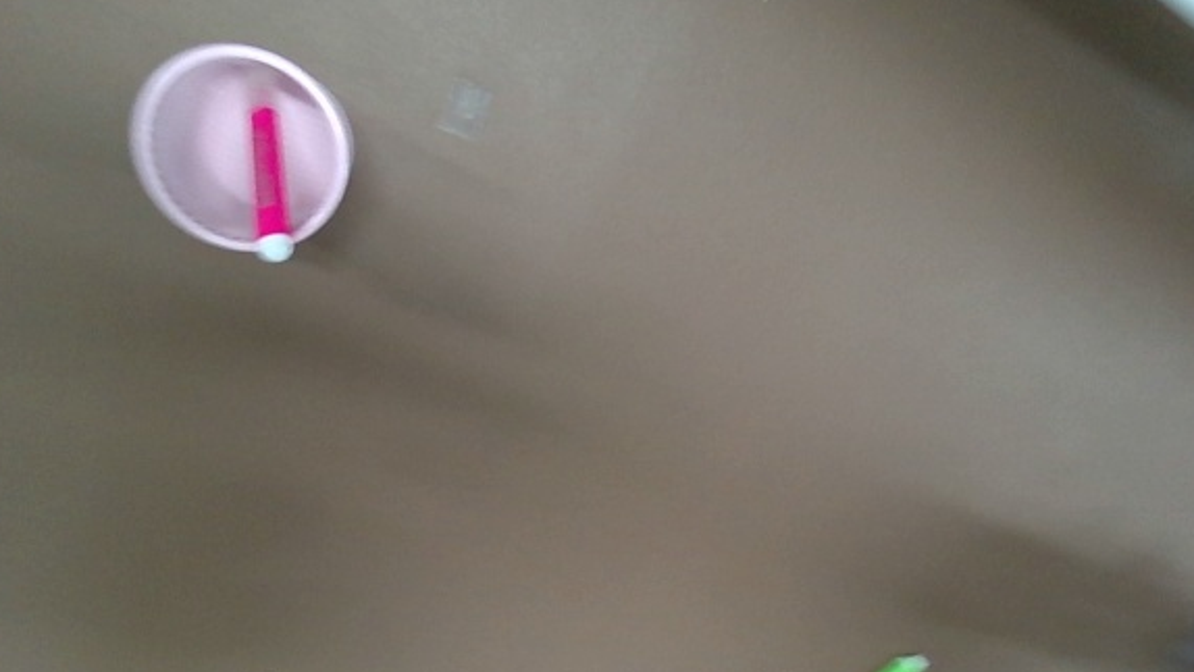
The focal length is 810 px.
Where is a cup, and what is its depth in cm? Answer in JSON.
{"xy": [196, 117], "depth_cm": 43.7}
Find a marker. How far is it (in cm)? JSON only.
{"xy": [271, 177], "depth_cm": 39.0}
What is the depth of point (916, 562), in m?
0.658
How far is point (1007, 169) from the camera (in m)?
0.550
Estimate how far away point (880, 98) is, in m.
0.515
